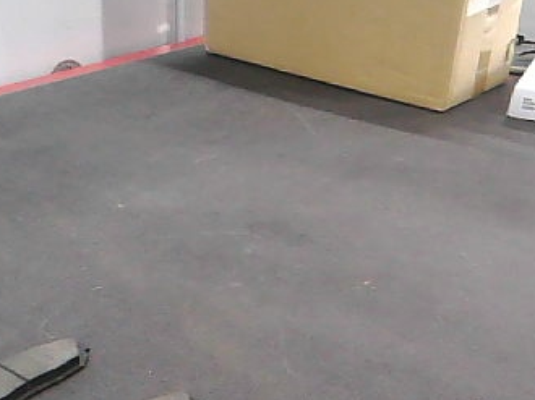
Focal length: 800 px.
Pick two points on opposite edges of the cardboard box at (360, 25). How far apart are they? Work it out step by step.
Real span ≈ 51.0 cm
Endpoints: (206, 25), (517, 25)
Span in the image = 517 − 206 = 311 px
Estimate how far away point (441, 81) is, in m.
1.175
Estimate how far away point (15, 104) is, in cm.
107.9
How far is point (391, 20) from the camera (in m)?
1.179
